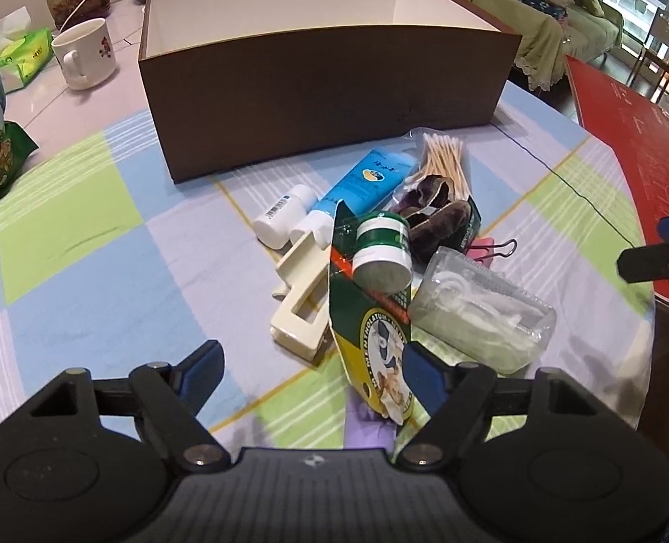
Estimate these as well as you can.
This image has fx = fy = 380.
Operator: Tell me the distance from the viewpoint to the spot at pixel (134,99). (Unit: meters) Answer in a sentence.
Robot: Along the camera's viewing axis, the spot at pixel (134,99) is 0.371 meters out.
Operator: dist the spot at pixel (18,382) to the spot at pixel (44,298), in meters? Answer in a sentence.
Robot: The spot at pixel (18,382) and the spot at pixel (44,298) sit about 0.071 meters from each other.
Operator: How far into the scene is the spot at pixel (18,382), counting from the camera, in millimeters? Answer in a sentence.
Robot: Measured from the camera, the spot at pixel (18,382) is 190 millimeters away.
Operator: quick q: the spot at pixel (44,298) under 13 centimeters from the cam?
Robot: No.
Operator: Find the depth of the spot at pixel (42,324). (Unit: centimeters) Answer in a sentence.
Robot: The z-distance from the camera to the spot at pixel (42,324) is 21.6 centimeters.
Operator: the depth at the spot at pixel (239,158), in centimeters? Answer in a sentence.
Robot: From the viewpoint of this photo, the spot at pixel (239,158) is 30.1 centimeters away.
